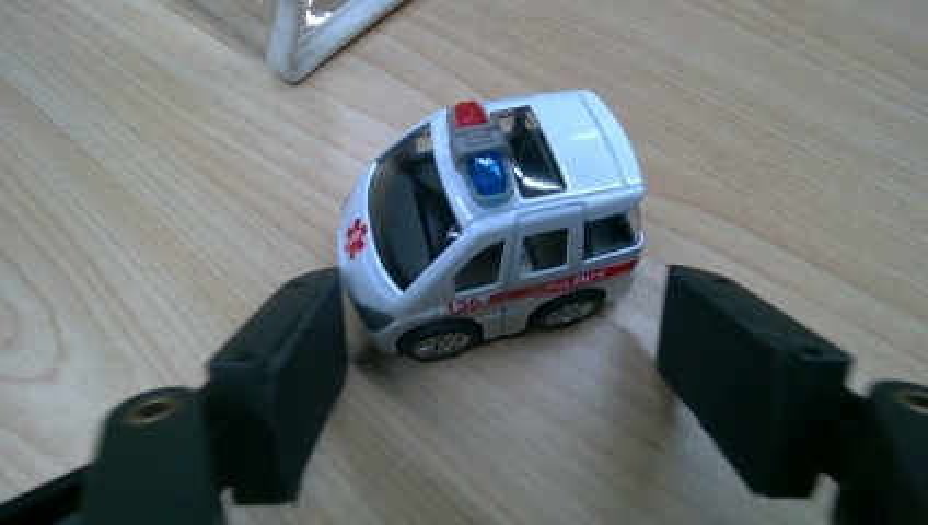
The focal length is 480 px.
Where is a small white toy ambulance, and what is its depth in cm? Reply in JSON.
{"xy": [491, 239], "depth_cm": 7.3}
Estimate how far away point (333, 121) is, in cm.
14.1
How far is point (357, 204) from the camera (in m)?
0.085
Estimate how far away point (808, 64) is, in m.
0.158
